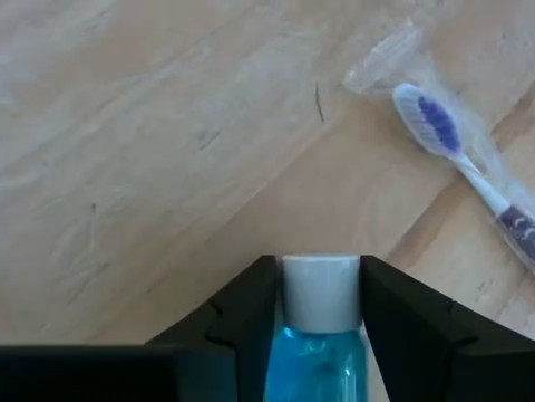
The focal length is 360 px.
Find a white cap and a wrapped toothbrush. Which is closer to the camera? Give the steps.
White cap: at (321, 293), depth ≈ 9.1 cm
Wrapped toothbrush: at (512, 212), depth ≈ 12.8 cm
Depths: 9.1 < 12.8
Closer: white cap
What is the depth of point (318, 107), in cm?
10.5
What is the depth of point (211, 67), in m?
0.10
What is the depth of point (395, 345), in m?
0.08
